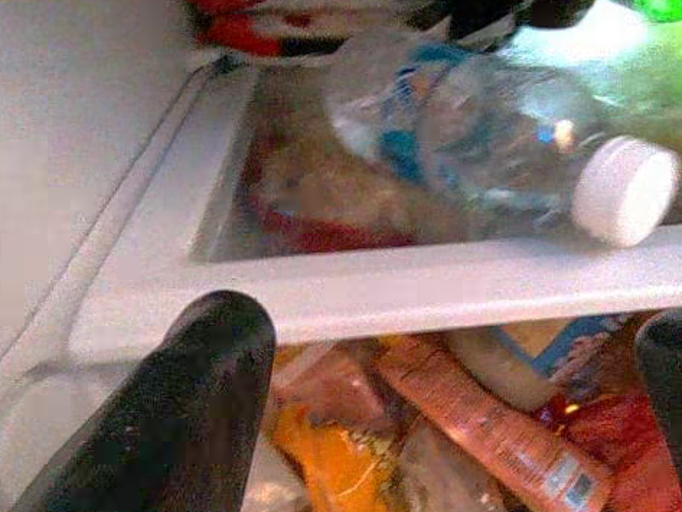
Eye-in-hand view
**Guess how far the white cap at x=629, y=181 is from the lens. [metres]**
0.164 m

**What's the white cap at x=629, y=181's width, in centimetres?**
2.8 cm

